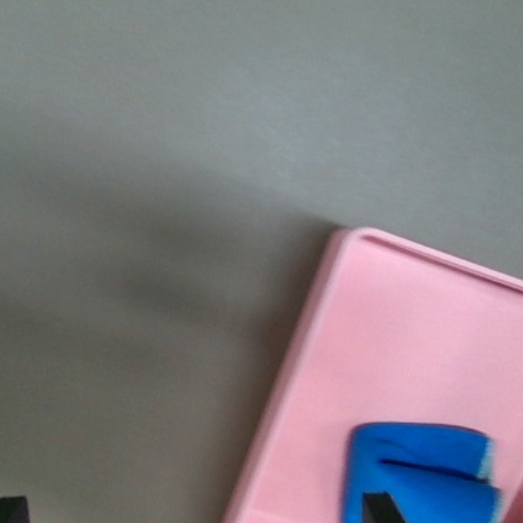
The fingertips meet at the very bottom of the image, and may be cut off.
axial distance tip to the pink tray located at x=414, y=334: 0.271 m
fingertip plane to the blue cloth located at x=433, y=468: 0.267 m
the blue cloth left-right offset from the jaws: right by 0.170 m
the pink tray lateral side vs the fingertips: right
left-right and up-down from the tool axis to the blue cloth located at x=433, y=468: right by 0.170 m, then down by 0.107 m
